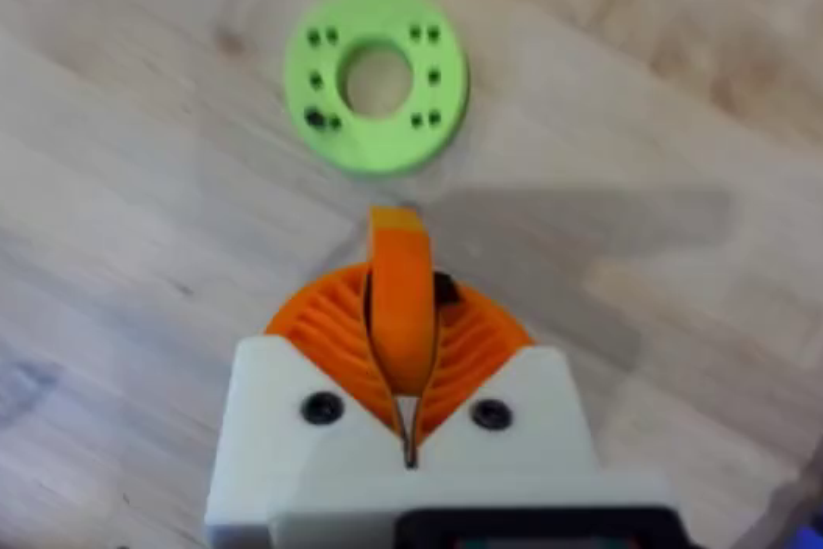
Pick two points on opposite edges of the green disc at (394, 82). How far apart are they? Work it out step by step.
Actual size ~ 8.8 cm
Endpoints: (286, 82), (468, 82)
Apparent size = 468 - 286 = 182 px
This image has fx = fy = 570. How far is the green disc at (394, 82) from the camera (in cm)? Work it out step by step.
Depth = focal length * actual size / apparent size = 570 * 8.8 / 182 = 27.6 cm
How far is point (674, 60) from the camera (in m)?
0.284
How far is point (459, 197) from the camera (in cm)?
29.7
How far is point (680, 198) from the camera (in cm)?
29.2
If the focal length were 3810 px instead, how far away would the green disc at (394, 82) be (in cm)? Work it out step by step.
Depth = focal length * actual size / apparent size = 3810 * 8.8 / 182 = 184.2 cm
